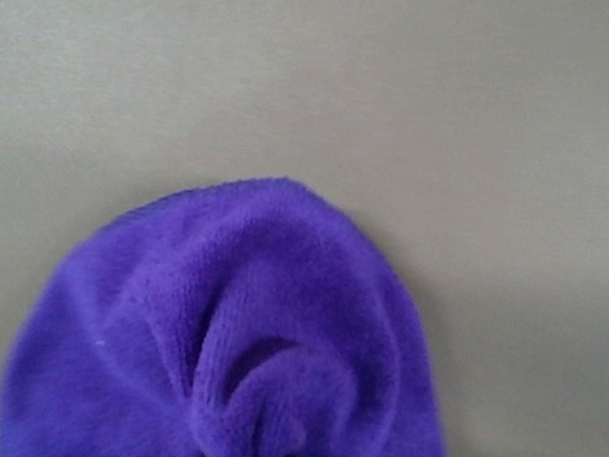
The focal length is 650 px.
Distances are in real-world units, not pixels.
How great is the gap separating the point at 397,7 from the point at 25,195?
5.36 inches

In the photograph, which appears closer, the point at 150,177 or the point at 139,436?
the point at 139,436

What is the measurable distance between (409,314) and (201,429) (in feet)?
0.275

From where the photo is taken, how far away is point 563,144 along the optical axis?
7.98 inches

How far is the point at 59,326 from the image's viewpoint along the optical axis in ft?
0.601

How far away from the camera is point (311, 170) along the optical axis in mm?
208

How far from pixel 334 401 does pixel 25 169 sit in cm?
13.3

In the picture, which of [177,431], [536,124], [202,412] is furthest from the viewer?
[536,124]

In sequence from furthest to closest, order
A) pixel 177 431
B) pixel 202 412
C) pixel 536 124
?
pixel 536 124 → pixel 177 431 → pixel 202 412

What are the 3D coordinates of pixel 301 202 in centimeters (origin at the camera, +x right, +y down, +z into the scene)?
(-0.1, -0.7, 17.6)

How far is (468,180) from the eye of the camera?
0.205 metres

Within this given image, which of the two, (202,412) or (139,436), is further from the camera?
(139,436)

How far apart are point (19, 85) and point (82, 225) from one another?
0.051 metres

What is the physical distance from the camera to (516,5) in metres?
0.201

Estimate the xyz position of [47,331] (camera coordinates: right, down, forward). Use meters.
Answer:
(-0.074, 0.030, 0.183)

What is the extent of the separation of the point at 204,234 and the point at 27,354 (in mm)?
69

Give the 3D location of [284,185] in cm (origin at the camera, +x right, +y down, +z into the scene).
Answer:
(-0.6, -1.3, 19.2)

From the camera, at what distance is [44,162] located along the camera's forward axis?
21.3 centimetres

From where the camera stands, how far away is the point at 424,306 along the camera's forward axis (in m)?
0.209

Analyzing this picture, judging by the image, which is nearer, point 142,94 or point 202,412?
point 202,412

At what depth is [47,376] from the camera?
0.586 feet

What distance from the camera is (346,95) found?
0.206 meters

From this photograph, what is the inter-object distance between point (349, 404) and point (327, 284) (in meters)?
0.030
